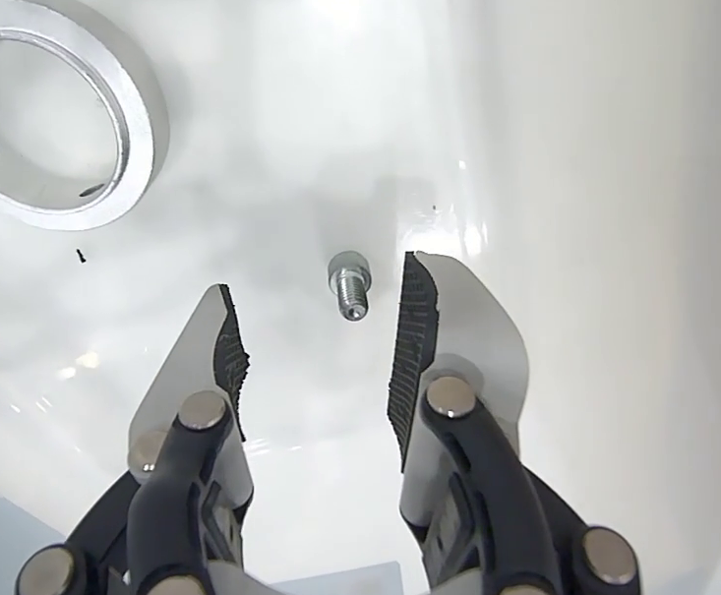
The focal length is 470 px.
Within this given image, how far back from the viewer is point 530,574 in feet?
0.205

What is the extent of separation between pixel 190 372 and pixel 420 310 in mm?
51

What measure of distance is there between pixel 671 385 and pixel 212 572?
0.623ft

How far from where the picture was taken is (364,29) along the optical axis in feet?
0.334

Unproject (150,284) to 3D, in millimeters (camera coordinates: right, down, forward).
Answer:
(-64, -4, 139)

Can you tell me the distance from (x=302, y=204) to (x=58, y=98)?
0.198 feet

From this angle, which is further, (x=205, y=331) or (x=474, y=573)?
(x=205, y=331)

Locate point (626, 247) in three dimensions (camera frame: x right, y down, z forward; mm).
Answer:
(80, -15, 144)

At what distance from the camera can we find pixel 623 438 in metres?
0.209

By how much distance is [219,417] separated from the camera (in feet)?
0.277

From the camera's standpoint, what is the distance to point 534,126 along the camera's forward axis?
0.389 ft

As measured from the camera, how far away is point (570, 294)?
6.05 inches

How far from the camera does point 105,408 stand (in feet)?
0.561

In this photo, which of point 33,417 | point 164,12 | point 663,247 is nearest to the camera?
point 164,12

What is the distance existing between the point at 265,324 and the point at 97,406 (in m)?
0.075

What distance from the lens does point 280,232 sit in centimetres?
13.1

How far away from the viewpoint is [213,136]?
11.3 cm

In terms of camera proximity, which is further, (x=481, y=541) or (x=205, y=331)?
(x=205, y=331)

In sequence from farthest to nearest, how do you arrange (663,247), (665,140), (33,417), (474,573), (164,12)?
(33,417), (663,247), (665,140), (164,12), (474,573)

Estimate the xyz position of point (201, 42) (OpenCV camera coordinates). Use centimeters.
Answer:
(-3.6, -5.5, 10.1)

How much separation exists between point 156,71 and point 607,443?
8.71 inches

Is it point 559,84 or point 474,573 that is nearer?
point 474,573

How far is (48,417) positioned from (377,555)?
0.181 m
